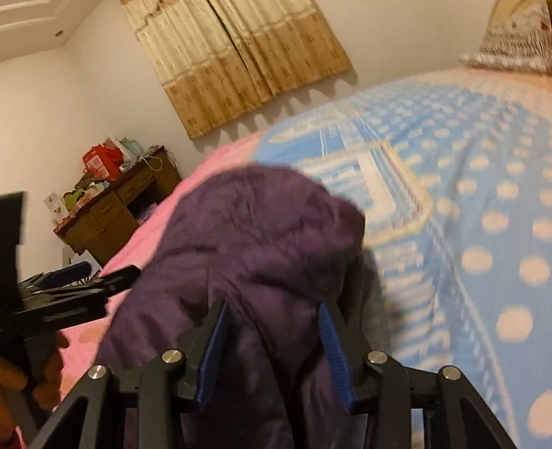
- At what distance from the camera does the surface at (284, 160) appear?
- 61.7 centimeters
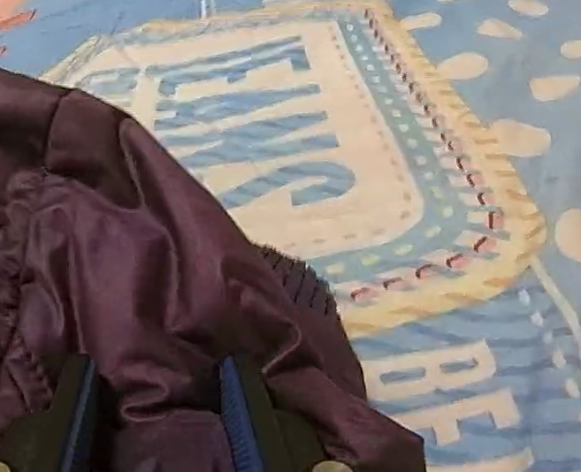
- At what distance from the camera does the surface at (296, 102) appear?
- 28.4 centimeters
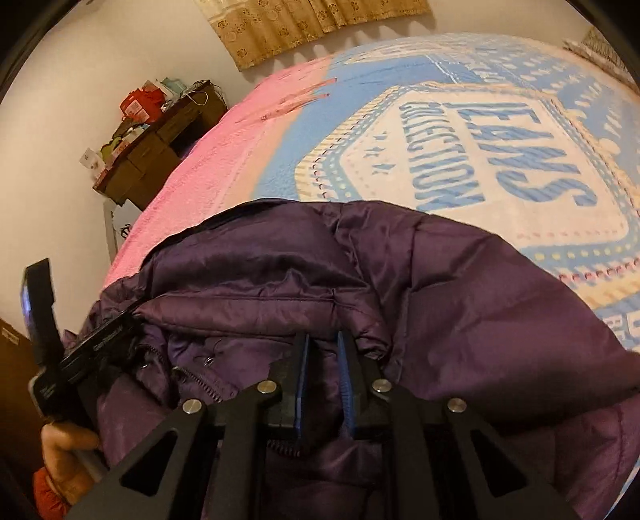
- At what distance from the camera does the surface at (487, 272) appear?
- 9.3 centimeters
